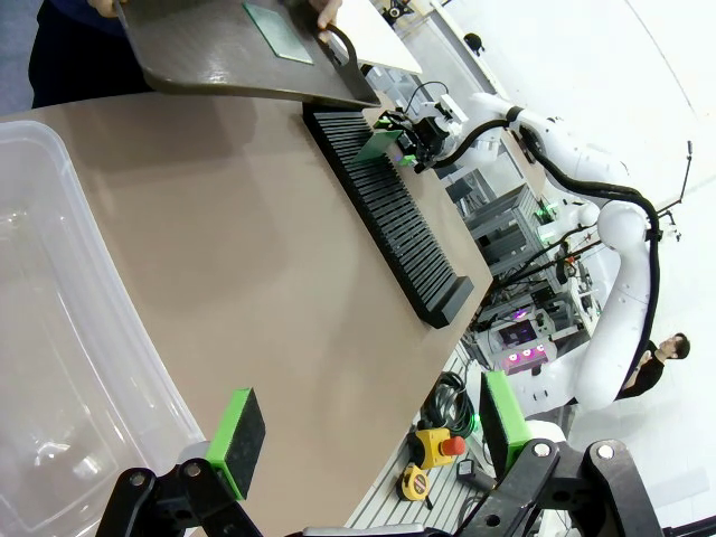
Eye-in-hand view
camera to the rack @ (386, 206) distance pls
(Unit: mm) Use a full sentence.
The camera sees the rack @ (386, 206) at a depth of 744 mm.
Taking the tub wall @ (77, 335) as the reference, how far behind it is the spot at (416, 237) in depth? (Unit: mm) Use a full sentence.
From the camera, the spot at (416, 237) is more distant than the tub wall @ (77, 335) by 486 mm.
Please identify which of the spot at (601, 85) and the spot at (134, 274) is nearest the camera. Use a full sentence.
For the spot at (601, 85) versus the spot at (134, 274), closer to the camera is the spot at (134, 274).
